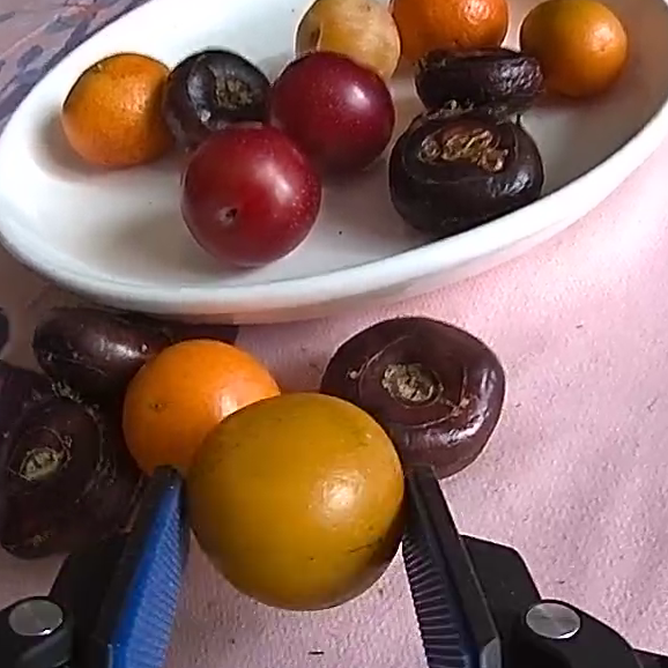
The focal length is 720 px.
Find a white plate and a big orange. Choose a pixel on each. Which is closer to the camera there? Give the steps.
White plate: pixel (109, 235), depth ≈ 24.0 cm
Big orange: pixel (199, 381), depth ≈ 15.1 cm
Depths: 15.1 < 24.0
Closer to the camera: big orange
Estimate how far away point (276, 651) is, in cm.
13.7
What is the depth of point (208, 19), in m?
0.330
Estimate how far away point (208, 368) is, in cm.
15.3
